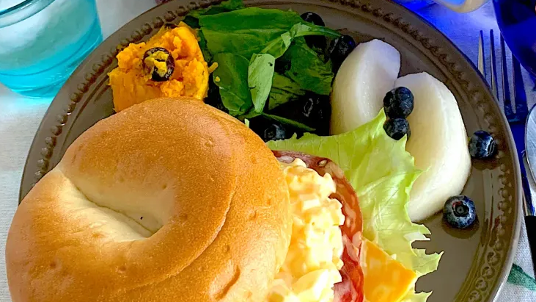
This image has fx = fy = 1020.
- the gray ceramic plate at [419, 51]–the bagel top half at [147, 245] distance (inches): 6.2
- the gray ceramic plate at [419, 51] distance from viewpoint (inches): 18.0
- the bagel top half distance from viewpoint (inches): 14.3
